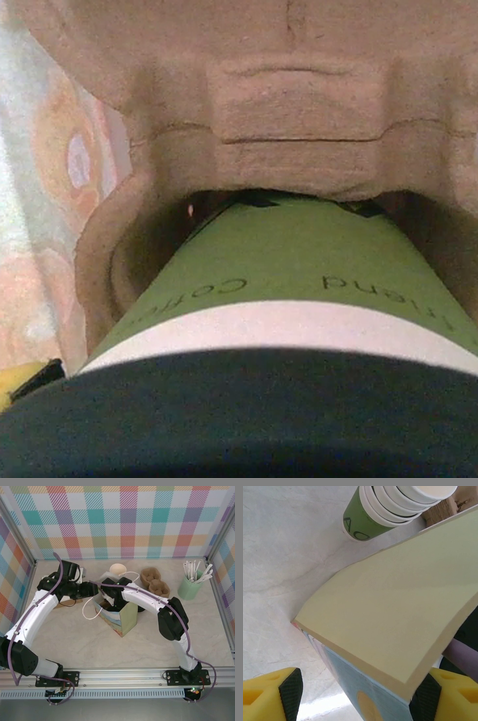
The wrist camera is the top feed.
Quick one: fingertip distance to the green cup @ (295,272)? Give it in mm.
24 mm

